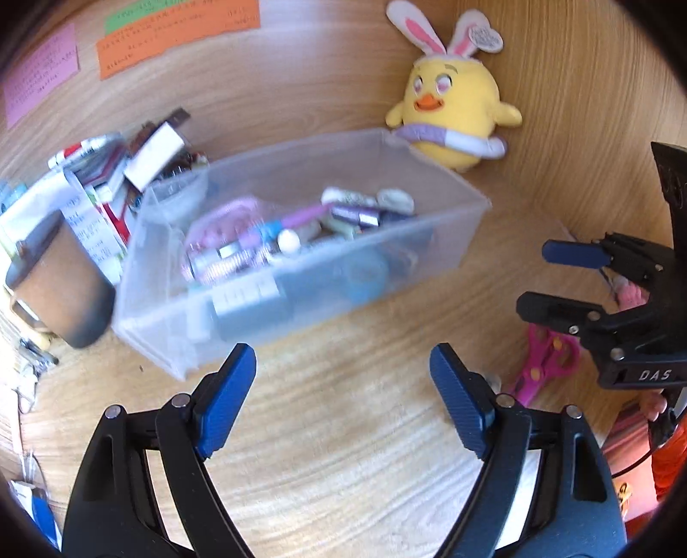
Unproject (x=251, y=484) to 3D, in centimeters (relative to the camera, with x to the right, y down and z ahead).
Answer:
(-5.6, 12.6, 11.6)

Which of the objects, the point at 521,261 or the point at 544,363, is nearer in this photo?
the point at 544,363

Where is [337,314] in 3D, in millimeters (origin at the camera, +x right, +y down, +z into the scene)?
(-4, 28, 196)

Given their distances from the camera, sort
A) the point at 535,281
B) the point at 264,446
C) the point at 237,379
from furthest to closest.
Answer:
the point at 535,281 → the point at 264,446 → the point at 237,379

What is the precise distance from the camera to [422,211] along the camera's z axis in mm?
246

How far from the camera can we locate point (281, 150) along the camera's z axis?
230 millimetres

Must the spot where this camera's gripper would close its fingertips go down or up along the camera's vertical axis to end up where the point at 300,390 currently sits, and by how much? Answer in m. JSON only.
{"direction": "down", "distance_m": 0.039}

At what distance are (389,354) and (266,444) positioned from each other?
10.3 centimetres

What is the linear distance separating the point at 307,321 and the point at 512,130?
1.299ft

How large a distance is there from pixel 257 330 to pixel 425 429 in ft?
0.41

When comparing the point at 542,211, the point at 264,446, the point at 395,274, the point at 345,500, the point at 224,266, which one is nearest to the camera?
the point at 345,500

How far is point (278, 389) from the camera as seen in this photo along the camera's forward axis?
0.16 meters

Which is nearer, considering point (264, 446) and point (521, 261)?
point (264, 446)

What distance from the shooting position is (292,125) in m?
0.33

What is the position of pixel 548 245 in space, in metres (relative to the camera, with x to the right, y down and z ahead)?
(0.159, -0.024, 0.157)

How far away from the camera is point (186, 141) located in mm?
262

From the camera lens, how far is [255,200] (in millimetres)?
241

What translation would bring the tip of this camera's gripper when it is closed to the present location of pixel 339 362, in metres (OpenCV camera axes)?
(-0.002, 0.023, 0.043)

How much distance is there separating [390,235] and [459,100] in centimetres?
25.0

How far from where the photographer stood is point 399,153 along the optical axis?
0.813 ft

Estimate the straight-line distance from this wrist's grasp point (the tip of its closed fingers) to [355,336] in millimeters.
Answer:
57

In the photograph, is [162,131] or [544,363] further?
[162,131]

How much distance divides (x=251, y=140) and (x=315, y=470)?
37.4cm

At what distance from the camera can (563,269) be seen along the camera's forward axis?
8.84 inches

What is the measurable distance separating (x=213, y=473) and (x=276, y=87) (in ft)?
1.34

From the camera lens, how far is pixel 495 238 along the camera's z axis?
25.5cm

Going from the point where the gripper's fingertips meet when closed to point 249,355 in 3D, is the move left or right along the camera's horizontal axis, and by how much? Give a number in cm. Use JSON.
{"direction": "left", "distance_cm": 4.0}
